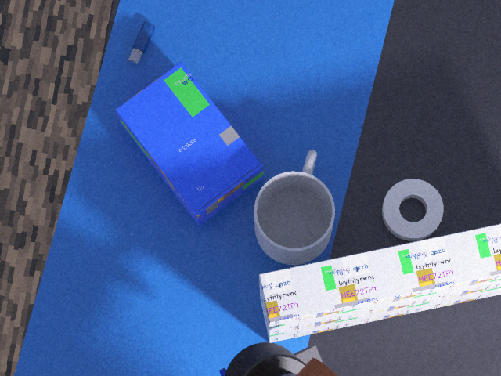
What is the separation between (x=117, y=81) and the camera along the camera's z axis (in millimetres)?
2005

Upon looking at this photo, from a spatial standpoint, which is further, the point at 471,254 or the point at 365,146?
the point at 365,146

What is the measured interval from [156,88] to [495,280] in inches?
17.50

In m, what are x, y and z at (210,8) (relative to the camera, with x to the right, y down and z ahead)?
(-0.047, -0.213, 2.021)

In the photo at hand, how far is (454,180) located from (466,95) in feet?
0.339

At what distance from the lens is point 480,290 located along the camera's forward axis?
1.861 meters

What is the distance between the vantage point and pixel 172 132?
1927mm

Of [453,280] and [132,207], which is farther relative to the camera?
[132,207]

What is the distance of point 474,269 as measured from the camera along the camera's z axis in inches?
69.31

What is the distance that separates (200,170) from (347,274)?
0.248m

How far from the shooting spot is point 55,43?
286.0 centimetres

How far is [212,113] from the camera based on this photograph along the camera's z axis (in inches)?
76.02

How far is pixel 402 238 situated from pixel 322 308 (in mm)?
238

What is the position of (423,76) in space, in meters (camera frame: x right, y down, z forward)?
(0.203, -0.131, 2.002)

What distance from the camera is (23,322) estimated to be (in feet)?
9.086

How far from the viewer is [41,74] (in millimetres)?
2849

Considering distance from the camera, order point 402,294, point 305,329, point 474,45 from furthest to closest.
point 474,45, point 305,329, point 402,294

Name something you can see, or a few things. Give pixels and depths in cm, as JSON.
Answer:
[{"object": "plug", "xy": [142, 41], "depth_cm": 200.0}, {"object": "mug", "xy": [294, 215], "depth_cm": 196.7}]
